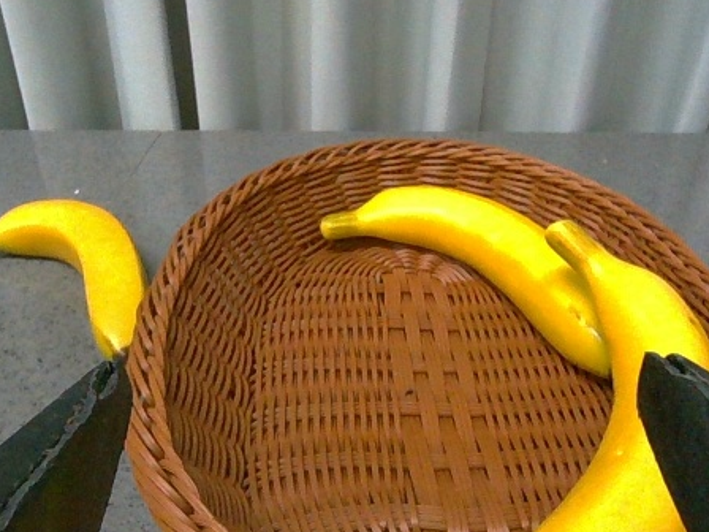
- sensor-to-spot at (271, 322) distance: 34 cm
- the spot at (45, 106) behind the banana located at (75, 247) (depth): 23 cm
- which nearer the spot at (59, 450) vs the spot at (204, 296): The spot at (59, 450)
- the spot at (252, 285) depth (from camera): 36 cm
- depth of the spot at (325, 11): 57 cm
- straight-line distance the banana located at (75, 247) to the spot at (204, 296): 12 cm
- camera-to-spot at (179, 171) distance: 53 cm
